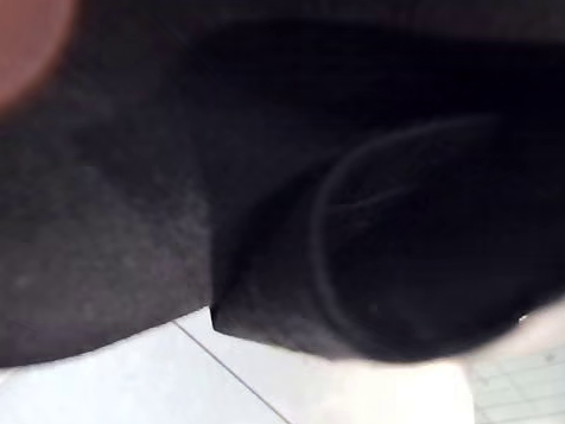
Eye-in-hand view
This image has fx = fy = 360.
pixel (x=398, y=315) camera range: 7 cm
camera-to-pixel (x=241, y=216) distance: 7 cm
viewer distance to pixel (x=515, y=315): 6 cm
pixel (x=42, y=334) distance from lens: 7 cm
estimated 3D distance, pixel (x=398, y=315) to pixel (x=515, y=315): 2 cm
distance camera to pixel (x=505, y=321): 6 cm
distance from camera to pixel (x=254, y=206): 7 cm
